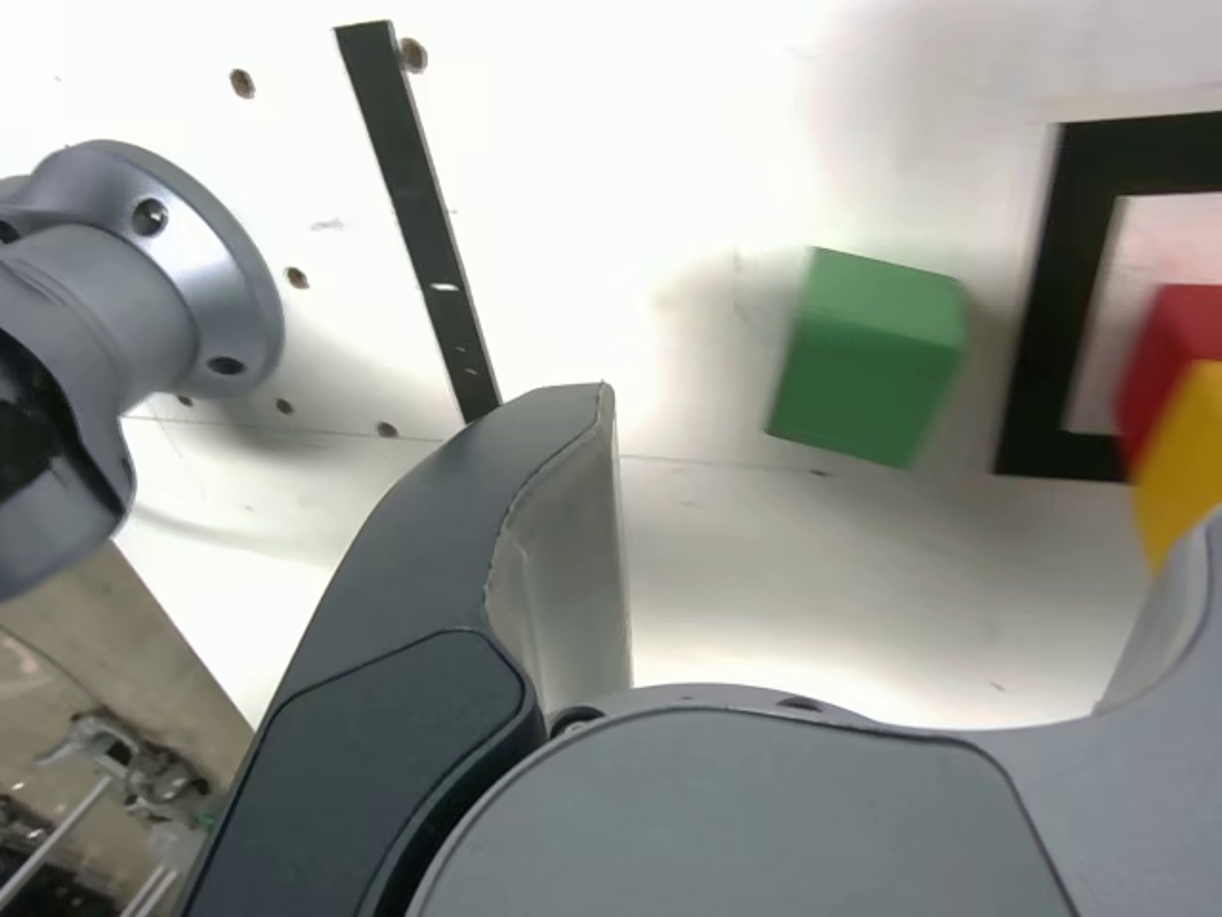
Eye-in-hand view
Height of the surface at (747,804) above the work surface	18 centimeters
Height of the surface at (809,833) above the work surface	18 centimeters
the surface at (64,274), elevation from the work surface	5 centimeters
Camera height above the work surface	21 centimeters
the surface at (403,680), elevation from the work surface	18 centimeters
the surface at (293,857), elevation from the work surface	19 centimeters
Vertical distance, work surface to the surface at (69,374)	7 centimeters
